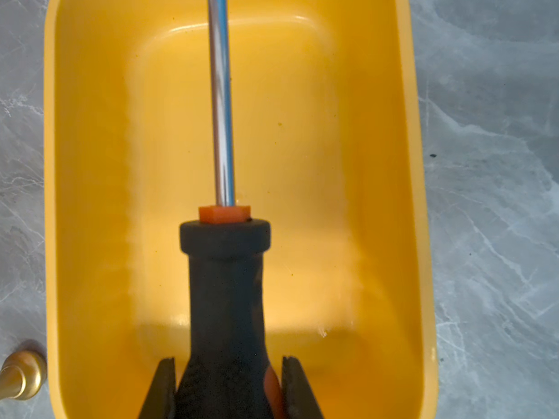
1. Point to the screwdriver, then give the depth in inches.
(225,291), 3 inches
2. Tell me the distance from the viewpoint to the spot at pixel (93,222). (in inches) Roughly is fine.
Roughly 6 inches
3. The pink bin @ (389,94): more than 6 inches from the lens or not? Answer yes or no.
I can't see the pink bin here.
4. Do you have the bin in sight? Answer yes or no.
Yes
